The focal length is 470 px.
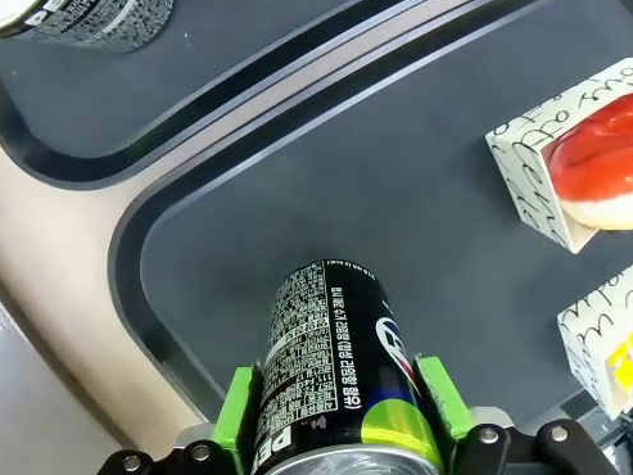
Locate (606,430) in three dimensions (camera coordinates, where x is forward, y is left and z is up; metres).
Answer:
(0.473, -0.368, -0.243)

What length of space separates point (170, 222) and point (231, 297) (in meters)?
0.050

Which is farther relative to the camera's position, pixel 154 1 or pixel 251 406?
pixel 154 1

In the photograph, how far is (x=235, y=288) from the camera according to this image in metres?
0.237

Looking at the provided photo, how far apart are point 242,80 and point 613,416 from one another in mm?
270

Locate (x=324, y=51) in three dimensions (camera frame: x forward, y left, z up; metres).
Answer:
(0.204, -0.004, 0.086)

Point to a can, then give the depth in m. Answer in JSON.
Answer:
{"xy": [338, 375], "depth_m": 0.117}

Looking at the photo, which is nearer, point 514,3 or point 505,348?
point 514,3

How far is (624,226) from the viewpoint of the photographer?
0.507ft

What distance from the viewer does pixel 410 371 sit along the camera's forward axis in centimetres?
13.2

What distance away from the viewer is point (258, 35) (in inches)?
7.86

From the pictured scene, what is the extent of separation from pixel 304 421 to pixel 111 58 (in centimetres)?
18.6

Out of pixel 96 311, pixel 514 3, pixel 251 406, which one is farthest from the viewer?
pixel 96 311

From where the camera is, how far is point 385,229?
0.758 ft

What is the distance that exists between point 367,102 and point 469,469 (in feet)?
0.557

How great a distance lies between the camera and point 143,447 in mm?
269

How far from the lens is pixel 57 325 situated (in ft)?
0.786

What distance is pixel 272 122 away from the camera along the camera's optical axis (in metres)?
0.213
